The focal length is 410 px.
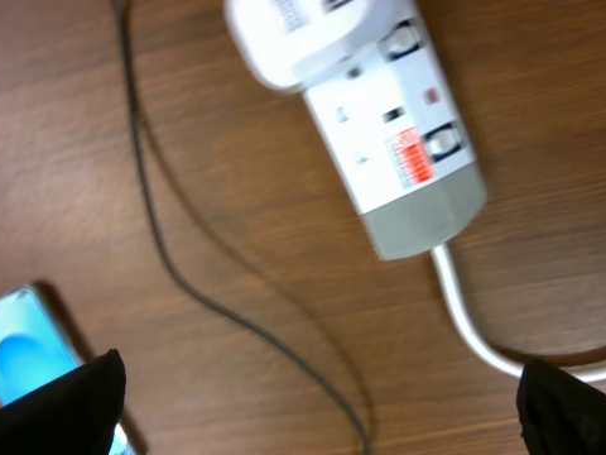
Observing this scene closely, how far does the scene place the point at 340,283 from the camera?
9.87 inches

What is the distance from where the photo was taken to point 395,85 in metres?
0.202

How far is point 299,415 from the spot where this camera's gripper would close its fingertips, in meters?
0.200

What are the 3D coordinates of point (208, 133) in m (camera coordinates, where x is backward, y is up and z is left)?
(-0.238, 0.054, 0.054)

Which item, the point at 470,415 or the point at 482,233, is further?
the point at 470,415

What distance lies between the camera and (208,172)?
9.58 inches

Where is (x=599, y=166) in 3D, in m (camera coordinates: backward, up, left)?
(-0.221, 0.034, -0.167)

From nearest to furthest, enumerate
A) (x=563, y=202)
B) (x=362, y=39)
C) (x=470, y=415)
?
1. (x=362, y=39)
2. (x=563, y=202)
3. (x=470, y=415)

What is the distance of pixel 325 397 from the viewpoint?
268mm

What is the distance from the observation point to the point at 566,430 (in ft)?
0.246

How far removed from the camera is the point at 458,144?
20.8 centimetres

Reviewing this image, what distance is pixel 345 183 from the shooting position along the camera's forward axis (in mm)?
237

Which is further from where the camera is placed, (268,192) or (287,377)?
(287,377)

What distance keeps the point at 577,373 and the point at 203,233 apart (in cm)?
24.6

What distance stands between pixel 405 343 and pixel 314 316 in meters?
0.060

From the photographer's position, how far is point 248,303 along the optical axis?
0.259 meters

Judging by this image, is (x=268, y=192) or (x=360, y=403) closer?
(x=268, y=192)

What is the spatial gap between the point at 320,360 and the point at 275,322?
3.8 cm

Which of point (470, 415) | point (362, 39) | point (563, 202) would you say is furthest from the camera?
point (470, 415)

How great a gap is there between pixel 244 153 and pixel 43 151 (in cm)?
12.2

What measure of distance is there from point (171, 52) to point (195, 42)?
0.015 m

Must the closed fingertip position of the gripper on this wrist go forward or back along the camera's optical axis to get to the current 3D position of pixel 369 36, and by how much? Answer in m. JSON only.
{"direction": "forward", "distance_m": 0.077}

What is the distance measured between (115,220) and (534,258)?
0.254 meters

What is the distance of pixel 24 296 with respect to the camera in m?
0.263

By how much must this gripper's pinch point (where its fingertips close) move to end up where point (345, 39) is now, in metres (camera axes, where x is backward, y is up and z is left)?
(-0.072, 0.112, -0.013)

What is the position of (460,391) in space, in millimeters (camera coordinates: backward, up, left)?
(-258, -105, -101)

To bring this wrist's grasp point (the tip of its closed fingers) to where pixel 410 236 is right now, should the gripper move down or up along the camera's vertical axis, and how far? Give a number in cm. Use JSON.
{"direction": "up", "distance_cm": 2.9}
